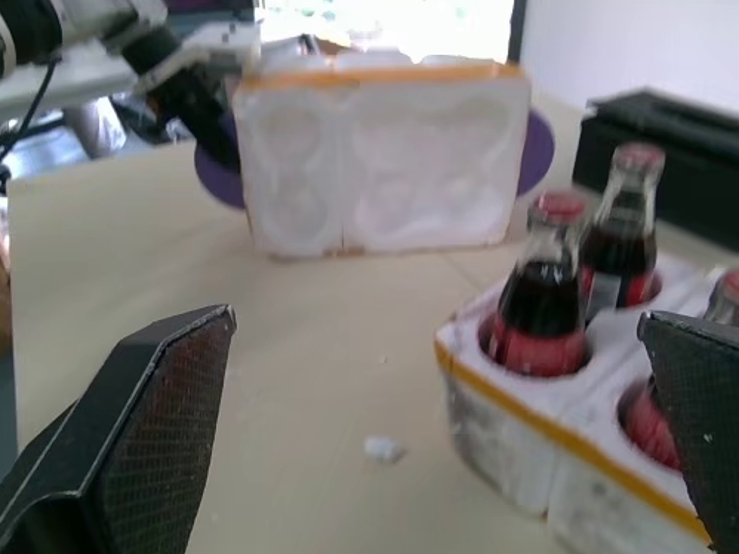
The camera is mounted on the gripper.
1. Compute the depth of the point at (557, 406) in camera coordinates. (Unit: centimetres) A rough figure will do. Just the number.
29
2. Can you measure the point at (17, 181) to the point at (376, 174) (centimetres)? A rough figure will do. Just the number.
52
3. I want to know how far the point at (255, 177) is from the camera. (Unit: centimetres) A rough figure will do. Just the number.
53
